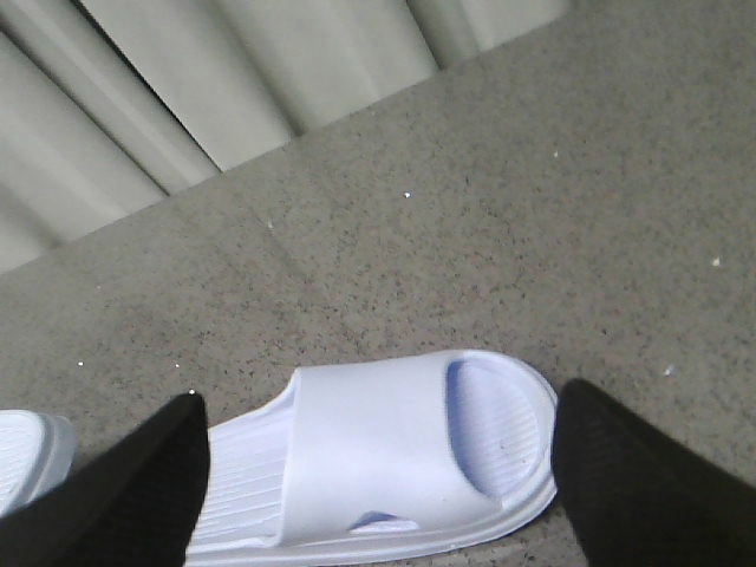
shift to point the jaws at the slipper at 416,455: 1.6 cm to the right, 9.7 cm down
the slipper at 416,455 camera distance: 25.9 cm
